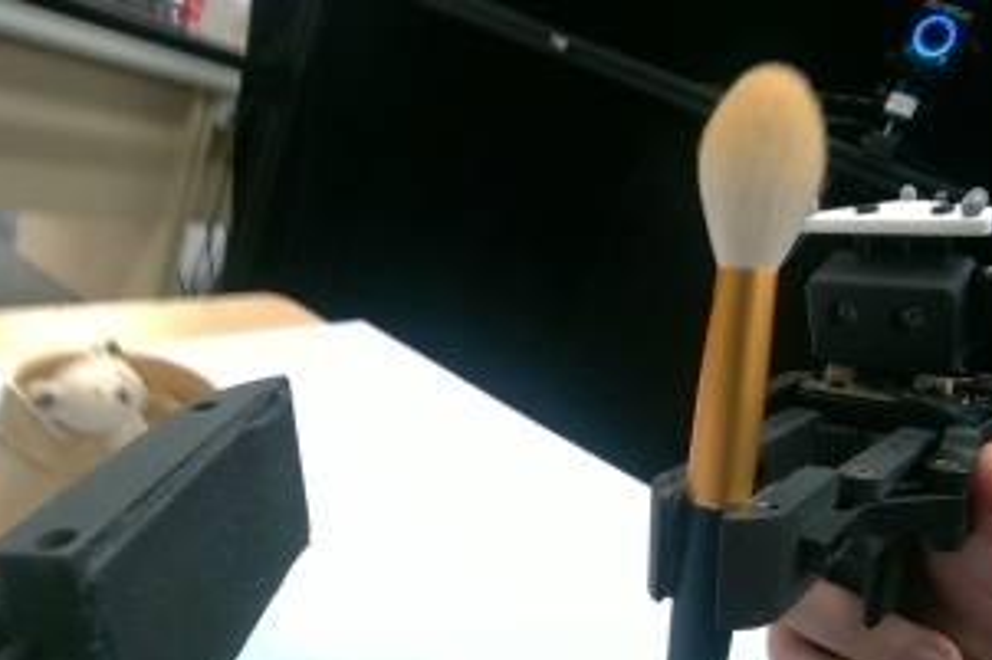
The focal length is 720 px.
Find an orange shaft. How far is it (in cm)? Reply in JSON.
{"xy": [734, 379], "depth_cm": 13.5}
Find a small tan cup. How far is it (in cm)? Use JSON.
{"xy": [31, 464], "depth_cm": 25.1}
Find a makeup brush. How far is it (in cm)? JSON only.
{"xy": [763, 155], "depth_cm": 12.6}
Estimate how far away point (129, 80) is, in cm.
153.7
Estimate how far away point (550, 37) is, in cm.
116.7
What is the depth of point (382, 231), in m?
1.418
